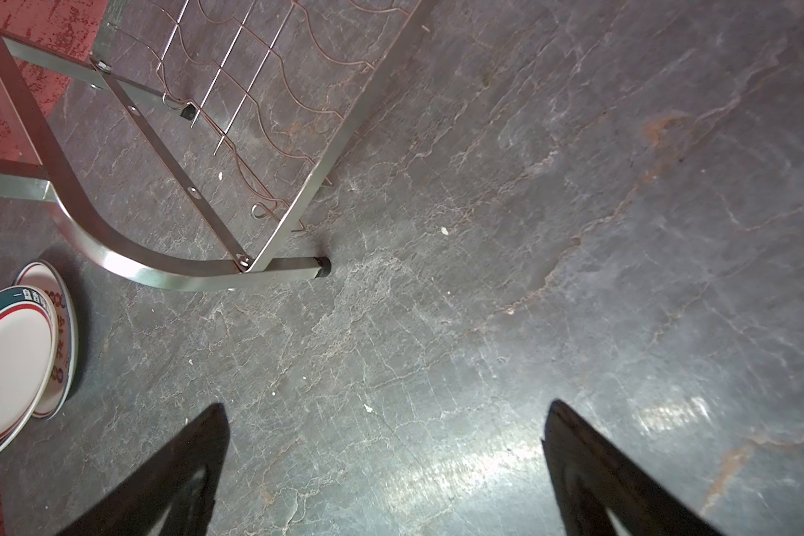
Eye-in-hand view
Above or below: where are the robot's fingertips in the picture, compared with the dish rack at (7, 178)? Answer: below
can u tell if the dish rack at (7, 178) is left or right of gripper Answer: left
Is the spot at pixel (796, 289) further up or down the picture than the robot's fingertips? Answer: up
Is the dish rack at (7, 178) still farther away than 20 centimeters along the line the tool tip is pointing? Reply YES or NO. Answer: NO
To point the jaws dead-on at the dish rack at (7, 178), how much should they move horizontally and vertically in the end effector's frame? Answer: 16.7 centimeters left / 4.8 centimeters up
